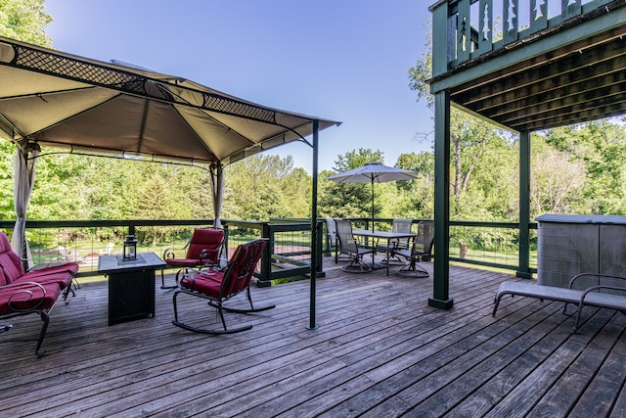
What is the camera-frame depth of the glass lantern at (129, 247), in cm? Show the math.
Edge pixels: (130, 234), (129, 260)
Physical span across the view ≈ 31.9 cm
Span in the image = sqrt((130 - 129)^2 + (260 - 234)^2) = 26 px
Focal length ≈ 300 px
Distance from the camera = focal length * physical span / span in the image = 300 * 31.9 / 26 = 368.1 cm
